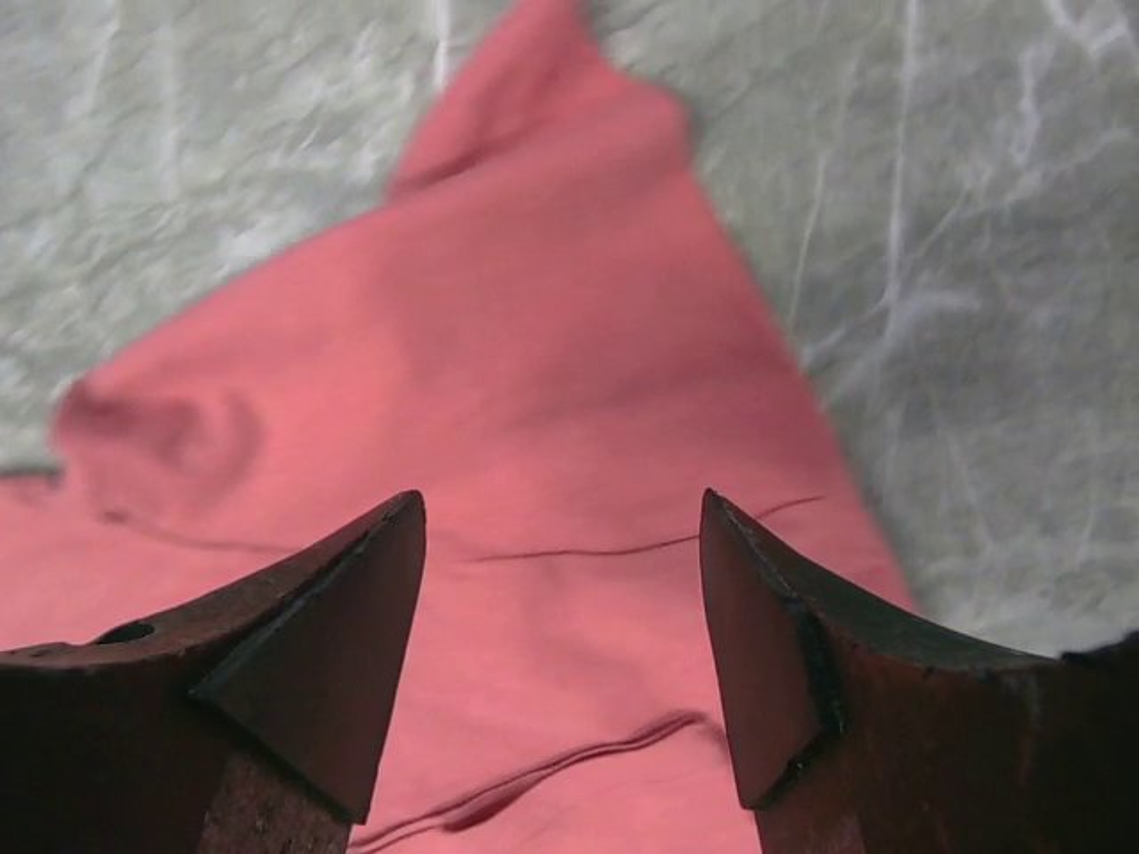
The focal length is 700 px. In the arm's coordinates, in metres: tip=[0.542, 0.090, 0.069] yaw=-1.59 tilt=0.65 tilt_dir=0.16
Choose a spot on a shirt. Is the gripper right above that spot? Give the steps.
Shirt: pixel (534, 392)
Spot straight below the gripper: (590, 447)
Gap right in the image ≈ -0.016 m
Gap up in the image ≈ 0.016 m
Image right, in the arm's axes = (cos(yaw), sin(yaw)) = (cos(-1.59), sin(-1.59)) = (-0.019, -1.000)
Image up, in the arm's axes = (-sin(yaw), cos(yaw)) = (1.000, -0.019)
Move = gap right · image right + gap up · image up = -0.016 · (-0.019, -1.000) + 0.016 · (1.000, -0.019) = (0.016, 0.016) m
New position = tip + move = (0.542, 0.090) + (0.016, 0.016) = (0.558, 0.106) m
Length of the move = √(0.016² + 0.016²) = 0.023 m
Lined up (within 0.02 m)? 0.023 ≥ 0.02, so no
